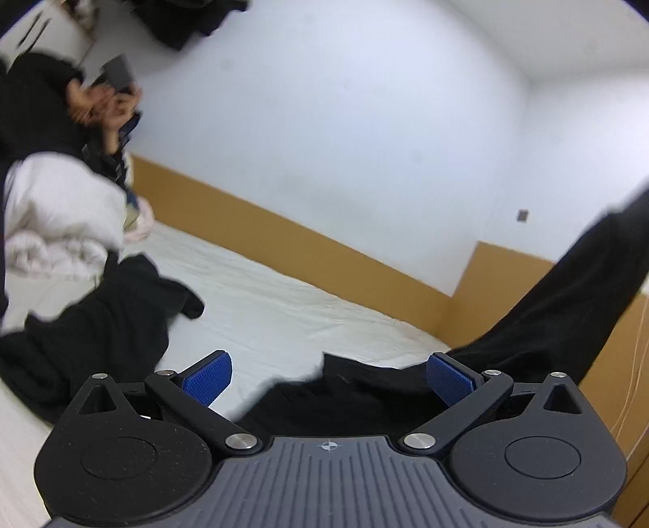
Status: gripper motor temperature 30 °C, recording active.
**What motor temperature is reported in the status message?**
30 °C

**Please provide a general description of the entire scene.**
The photo shows a room with white walls, tan panels along their lower part, and a white-covered surface with black fabric lying on it. A dark gripper with blue pads is visible at the bottom, and one length of black fabric extends up towards the right edge. At the upper left, a person in dark clothing is holding up a dark device, near some white bedding.

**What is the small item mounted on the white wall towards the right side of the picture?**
A small, dark square fixture

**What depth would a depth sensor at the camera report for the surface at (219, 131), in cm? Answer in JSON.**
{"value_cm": 107.7}

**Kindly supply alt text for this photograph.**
A gripper with blue pads faces black garments spread on a white surface in a white-walled room.

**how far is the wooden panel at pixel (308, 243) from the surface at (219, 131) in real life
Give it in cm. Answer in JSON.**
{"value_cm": 62.4}

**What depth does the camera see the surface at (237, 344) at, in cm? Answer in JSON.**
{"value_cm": 57.3}

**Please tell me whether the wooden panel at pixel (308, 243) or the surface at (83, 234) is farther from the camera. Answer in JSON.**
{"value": "wooden panel at pixel (308, 243)"}

